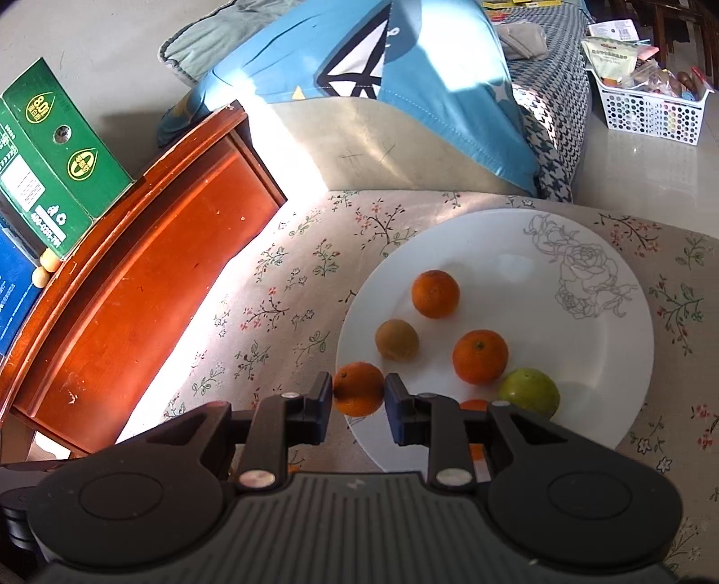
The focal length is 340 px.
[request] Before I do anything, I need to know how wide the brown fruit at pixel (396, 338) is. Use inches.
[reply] 1.1 in
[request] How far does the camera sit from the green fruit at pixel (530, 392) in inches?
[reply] 5.5 in
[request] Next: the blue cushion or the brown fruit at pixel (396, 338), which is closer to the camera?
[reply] the brown fruit
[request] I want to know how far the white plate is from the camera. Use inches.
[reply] 8.5 in
